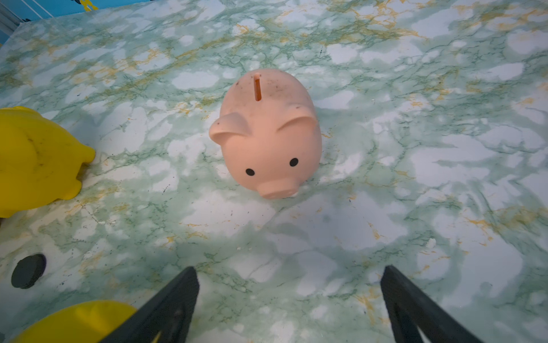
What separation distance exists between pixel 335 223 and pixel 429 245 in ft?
0.297

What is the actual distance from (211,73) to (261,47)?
0.095 m

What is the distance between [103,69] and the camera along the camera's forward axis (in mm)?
366

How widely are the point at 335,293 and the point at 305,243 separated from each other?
0.049 m

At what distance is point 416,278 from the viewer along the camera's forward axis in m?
0.179

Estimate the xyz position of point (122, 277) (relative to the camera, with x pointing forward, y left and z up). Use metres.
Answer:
(0.213, 0.181, -0.114)

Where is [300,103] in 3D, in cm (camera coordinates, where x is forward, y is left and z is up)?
(15.4, -1.3, 4.8)

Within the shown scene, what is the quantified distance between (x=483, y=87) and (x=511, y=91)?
0.099ft

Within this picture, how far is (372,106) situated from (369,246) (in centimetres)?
16.6

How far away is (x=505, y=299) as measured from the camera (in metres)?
0.165

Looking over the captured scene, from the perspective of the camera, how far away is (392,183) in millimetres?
215

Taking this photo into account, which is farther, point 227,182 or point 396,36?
point 396,36

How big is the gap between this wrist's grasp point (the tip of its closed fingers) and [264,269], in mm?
115

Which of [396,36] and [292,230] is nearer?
[292,230]

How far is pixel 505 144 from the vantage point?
0.216m

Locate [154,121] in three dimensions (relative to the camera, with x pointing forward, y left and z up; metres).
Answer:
(0.296, 0.201, 0.068)

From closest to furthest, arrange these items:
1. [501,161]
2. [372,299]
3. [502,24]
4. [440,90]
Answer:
[372,299], [501,161], [440,90], [502,24]

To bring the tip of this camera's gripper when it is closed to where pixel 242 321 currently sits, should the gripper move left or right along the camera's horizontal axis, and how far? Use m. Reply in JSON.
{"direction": "left", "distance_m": 0.041}

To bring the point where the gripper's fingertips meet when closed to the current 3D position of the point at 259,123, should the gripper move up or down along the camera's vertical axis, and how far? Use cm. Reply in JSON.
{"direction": "up", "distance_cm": 8.2}

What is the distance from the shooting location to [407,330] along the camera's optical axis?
0.076 metres

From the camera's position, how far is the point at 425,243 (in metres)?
0.189

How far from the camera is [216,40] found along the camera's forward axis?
1.157ft

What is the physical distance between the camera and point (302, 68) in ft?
0.978

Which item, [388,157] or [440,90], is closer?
[388,157]

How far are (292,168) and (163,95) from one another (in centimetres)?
28.2

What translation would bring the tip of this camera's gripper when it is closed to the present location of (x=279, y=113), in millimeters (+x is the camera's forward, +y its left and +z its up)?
(48, 4, 89)

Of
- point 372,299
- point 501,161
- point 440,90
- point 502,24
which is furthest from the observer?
point 502,24
